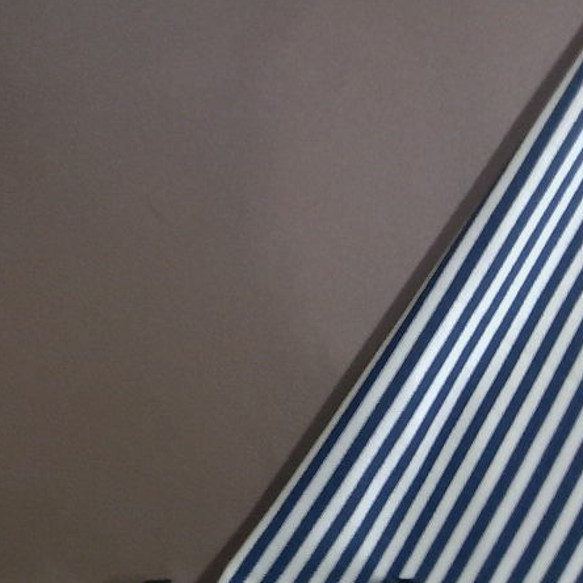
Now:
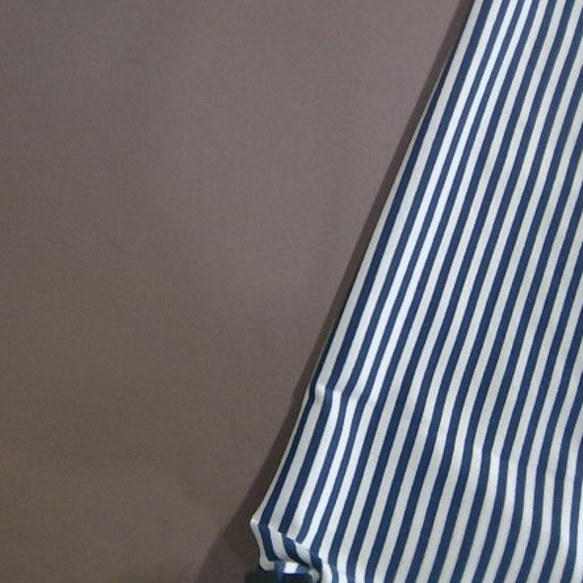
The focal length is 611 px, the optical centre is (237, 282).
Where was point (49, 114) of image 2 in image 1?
[98, 37]
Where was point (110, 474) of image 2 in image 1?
[104, 494]
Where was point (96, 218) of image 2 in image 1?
[136, 172]
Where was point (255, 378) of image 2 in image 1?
[304, 402]
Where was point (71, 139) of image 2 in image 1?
[121, 71]
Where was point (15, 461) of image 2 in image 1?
out of view
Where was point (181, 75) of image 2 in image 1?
[268, 13]
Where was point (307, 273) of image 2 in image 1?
[389, 280]
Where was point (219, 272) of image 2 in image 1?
[279, 262]
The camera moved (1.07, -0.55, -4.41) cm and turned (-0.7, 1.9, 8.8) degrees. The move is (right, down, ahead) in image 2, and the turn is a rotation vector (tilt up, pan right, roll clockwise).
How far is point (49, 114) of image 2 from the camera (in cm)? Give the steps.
In image 1: (98, 37)
Lens distortion: small
With the camera's turn undone = (98, 37) rotated by (0.7, -1.9, -8.8) degrees = (39, 52)
Disparity in y = 52 − 114 = -62 px
Pixels from centre = 52 − 282 = -230 px
Depth = (focal length × move down − pixels from centre × move ahead) / disparity = (611 × (-0.55) − (-230) × (-4.41)) / (-62) = (-336.05 − 1014.3) / (-62) = -1350.35 / (-62) = 21.8 cm
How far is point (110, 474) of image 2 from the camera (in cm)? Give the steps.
In image 1: (104, 494)
Lens distortion: small
With the camera's turn undone = (104, 494) rotated by (0.7, -1.9, -8.8) degrees = (117, 507)
Disparity in y = 507 − 474 = 33 px
Pixels from centre = 507 − 282 = 225 px
Depth = (focal length × move down − pixels from centre × move ahead) / disparity = (611 × (-0.55) − 225 × (-4.41)) / 33 = (-336.05 − (-992.25)) / 33 = 656.2 / 33 = 19.9 cm
